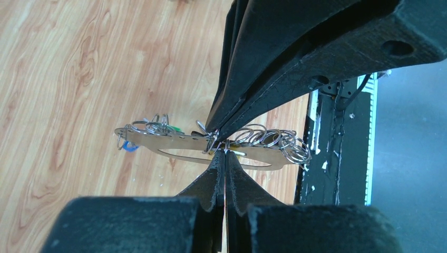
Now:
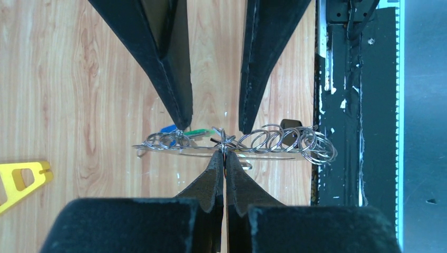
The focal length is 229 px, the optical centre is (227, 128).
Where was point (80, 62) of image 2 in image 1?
[73, 67]
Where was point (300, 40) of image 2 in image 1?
[296, 101]
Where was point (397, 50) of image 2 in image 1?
[370, 128]
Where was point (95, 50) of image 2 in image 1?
[94, 60]
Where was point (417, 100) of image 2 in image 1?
[382, 173]
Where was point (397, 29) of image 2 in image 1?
[371, 111]
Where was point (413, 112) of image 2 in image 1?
[378, 183]
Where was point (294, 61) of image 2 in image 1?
[288, 118]
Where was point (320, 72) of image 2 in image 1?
[308, 132]
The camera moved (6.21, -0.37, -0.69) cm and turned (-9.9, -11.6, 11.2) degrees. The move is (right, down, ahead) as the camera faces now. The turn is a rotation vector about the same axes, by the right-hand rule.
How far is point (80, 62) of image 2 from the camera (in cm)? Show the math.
In image 1: (73, 67)
Lens distortion: small
Without the rotation = (73, 67) rotated by (9.9, 11.6, -11.2) degrees = (116, 58)
Shift in x = 116 - 80 = 36 px
Pixels from centre = 116 - 227 = -111 px
Depth = (focal length × move right - pixels from centre × move ahead) / shift = (229 × 6.21 - (-111) × (-0.69)) / 36 = (1422.09 - 76.59) / 36 = 1345.5 / 36 = 37.4 cm
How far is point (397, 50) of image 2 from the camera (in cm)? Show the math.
In image 1: (370, 128)
Lens distortion: small
Without the rotation = (370, 128) rotated by (9.9, 11.6, -11.2) degrees = (443, 46)
Shift in x = 443 - 397 = 46 px
Pixels from centre = 443 - 227 = 216 px
Depth = (focal length × move right - pixels from centre × move ahead) / shift = (229 × 6.21 - 216 × (-0.69)) / 46 = (1422.09 - (-149.04)) / 46 = 1571.13 / 46 = 34.2 cm
